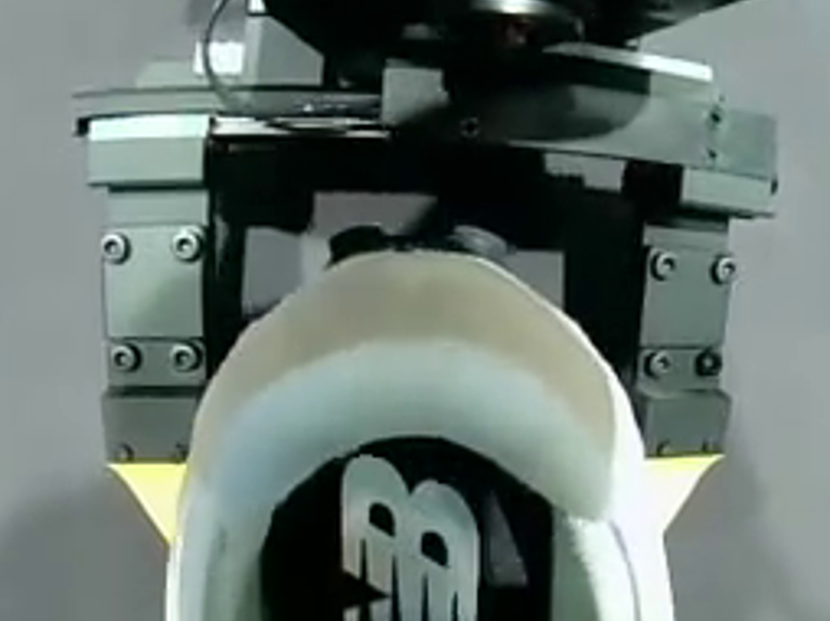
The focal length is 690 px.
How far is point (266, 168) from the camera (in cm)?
17.3
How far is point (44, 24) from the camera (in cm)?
16.1
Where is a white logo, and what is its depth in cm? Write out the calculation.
Position in the image: (413, 544)
Edge pixels: (348, 570), (478, 570)
Size in the image = 478 - 348 = 130 px
True size ~ 2.7 cm
Distance from the camera = focal length * true size / size in the image = 690 * 2.7 / 130 = 14.3 cm
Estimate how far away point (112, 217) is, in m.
0.108
